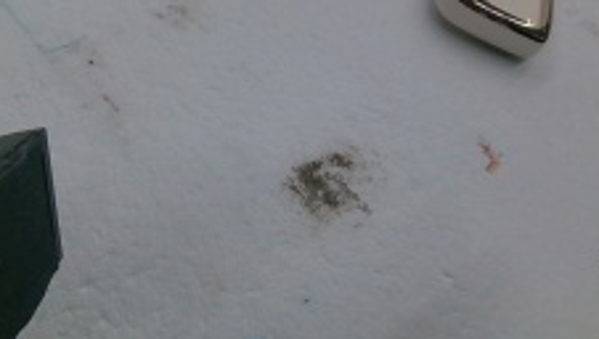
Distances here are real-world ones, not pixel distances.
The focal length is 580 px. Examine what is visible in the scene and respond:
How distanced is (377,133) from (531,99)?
63mm

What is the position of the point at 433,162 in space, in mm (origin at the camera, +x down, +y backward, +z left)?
(-2, -175, -40)

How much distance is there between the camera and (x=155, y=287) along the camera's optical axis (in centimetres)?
13.5

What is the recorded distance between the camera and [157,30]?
174 millimetres

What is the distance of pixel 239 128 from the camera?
16.3 centimetres

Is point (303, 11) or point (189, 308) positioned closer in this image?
point (189, 308)

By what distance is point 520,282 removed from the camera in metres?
0.161

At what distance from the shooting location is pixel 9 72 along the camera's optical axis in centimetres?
15.4

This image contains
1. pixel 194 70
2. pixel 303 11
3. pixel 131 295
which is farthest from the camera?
pixel 303 11

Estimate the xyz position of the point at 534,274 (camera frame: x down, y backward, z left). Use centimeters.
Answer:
(2.8, -16.4, -6.4)

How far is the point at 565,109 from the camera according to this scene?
0.662ft

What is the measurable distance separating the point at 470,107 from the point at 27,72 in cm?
13.7

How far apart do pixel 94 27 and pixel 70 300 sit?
83 mm

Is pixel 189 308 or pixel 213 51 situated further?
pixel 213 51

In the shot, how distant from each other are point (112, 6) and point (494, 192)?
13.0 cm

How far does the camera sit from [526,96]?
7.87 inches

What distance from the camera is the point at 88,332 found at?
126 mm

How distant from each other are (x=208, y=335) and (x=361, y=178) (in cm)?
6.1

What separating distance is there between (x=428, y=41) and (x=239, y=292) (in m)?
0.115

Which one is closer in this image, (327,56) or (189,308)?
(189,308)

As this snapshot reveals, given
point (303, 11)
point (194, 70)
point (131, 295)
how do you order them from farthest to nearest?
point (303, 11), point (194, 70), point (131, 295)

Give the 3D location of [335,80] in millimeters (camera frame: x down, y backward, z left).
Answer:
(-28, -182, -11)

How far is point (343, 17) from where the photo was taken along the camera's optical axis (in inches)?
7.81
